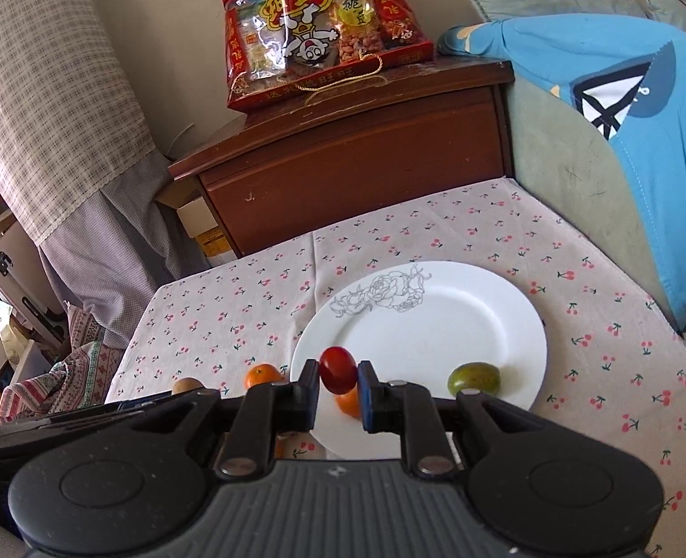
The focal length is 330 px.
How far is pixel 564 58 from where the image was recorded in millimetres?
206

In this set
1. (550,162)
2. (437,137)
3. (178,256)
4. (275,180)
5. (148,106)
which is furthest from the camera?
(148,106)

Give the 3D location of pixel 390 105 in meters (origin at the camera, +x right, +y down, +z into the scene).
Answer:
(0.060, -0.218, 0.380)

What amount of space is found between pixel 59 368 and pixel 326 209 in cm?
57.2

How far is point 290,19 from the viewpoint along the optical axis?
0.445 meters

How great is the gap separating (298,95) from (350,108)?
0.250 meters

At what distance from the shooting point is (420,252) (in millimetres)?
358

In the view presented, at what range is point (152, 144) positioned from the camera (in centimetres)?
67.0

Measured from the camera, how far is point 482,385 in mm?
193

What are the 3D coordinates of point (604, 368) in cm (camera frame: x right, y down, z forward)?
(19.3, 6.4, 18.4)

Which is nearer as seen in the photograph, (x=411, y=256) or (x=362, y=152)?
(x=411, y=256)

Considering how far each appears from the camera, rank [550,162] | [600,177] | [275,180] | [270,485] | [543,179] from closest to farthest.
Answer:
[270,485], [600,177], [550,162], [543,179], [275,180]

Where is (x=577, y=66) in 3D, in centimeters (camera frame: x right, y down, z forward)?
(20.5, -18.7, 19.4)

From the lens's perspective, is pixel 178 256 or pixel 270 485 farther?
pixel 178 256

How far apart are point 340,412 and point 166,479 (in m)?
0.196

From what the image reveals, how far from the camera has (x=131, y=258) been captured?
1.831ft

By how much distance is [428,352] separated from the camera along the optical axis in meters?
0.254

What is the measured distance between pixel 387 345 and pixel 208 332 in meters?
0.220

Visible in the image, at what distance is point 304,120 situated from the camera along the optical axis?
0.383 meters

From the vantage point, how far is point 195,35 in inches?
24.20

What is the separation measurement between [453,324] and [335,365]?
0.164 meters

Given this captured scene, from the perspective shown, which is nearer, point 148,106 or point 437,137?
point 437,137

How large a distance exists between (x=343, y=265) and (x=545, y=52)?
32.7cm
